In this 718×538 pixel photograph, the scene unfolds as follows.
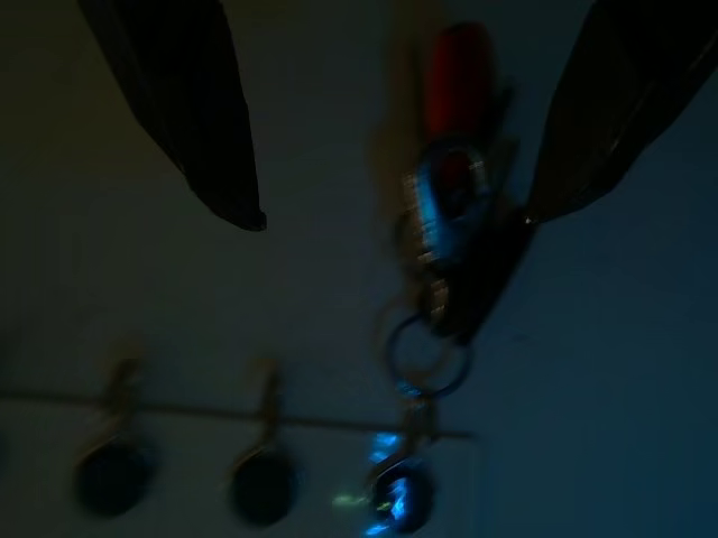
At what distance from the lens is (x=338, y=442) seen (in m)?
0.145

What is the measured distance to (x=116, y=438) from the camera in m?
0.140

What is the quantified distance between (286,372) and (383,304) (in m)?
0.038

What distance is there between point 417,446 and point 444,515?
24 millimetres

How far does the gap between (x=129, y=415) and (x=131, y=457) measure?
0.013 meters

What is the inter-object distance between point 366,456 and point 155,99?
12.0cm

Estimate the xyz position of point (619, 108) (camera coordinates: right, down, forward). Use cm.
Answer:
(4.3, -2.8, 7.3)

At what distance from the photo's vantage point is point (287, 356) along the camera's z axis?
0.144 metres

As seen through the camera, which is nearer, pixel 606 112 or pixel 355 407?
pixel 606 112

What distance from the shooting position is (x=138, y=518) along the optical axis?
0.456ft

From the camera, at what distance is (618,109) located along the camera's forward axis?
0.073 meters

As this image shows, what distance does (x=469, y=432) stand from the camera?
0.143 meters

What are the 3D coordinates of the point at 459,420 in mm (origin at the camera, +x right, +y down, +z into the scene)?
(32, 47, 143)

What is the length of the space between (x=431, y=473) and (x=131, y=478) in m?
0.096

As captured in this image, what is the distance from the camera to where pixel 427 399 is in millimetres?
144

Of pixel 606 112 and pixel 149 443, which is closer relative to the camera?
pixel 606 112

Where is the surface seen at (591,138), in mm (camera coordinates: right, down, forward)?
(42, -25, 80)

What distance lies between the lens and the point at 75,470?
13.9cm

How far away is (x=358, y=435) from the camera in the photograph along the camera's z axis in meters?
0.145

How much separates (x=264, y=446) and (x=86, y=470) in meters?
0.056
